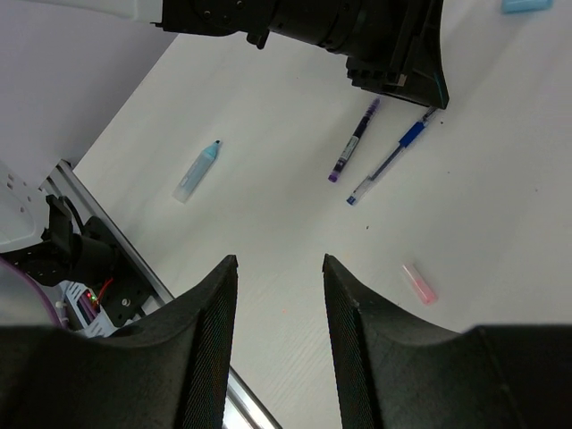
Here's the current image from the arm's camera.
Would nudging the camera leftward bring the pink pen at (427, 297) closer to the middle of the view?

no

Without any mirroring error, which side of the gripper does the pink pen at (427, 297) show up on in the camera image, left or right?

right

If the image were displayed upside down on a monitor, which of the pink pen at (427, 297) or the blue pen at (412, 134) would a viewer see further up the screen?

the pink pen

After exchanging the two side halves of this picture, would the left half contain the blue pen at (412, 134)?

yes

